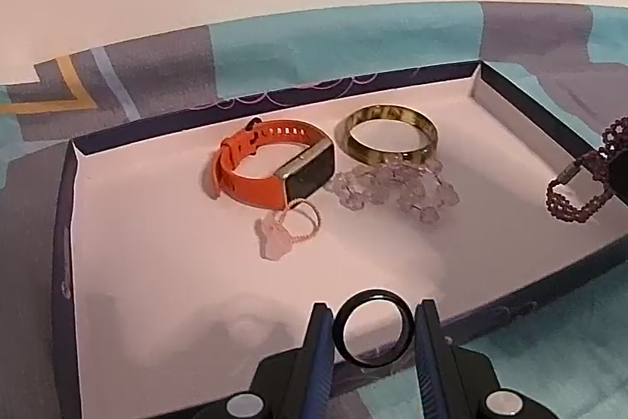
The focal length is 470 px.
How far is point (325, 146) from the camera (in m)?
0.253
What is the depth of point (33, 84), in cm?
27.6
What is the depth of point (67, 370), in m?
0.139
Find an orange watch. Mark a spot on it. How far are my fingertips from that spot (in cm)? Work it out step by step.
Where the fingertips would meet: pixel (369, 319), depth ≈ 13.1 cm
Orange watch: pixel (305, 172), depth ≈ 24.4 cm
Ahead = object depth − fingertip depth = 24.4 − 13.1 = 11.3 cm
Right of the fingertips ≈ -3.4 cm
Down from the fingertips ≈ -4.8 cm
Total distance = √(ahead² + right² + down²) = √(11.3² + (-3.4)² + (-4.8)²) = 12.7 cm
